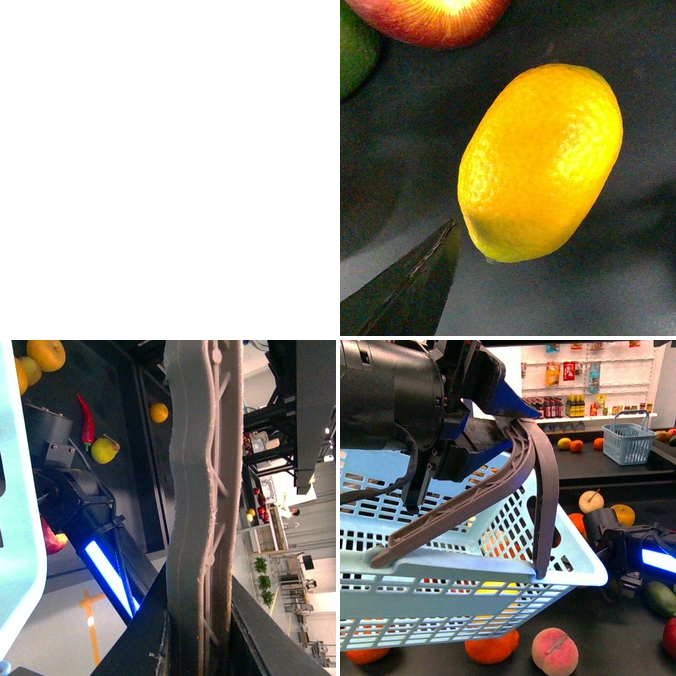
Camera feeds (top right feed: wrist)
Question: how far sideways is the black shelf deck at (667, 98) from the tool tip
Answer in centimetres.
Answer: Best guess: 4.6 centimeters right.

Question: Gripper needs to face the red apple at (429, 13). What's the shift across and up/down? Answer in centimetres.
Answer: 5.4 centimeters left and 6.6 centimeters up, then it's aligned.

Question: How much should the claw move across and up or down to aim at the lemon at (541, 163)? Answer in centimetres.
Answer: Move 1.1 centimeters left and 2.5 centimeters up to align with the lemon at (541, 163).

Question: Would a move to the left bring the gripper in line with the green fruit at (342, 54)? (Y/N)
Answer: Y

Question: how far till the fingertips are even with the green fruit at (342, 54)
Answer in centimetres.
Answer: Close to 5.8 centimeters.

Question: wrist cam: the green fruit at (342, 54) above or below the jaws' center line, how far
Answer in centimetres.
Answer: Estimate: 4.9 centimeters up.

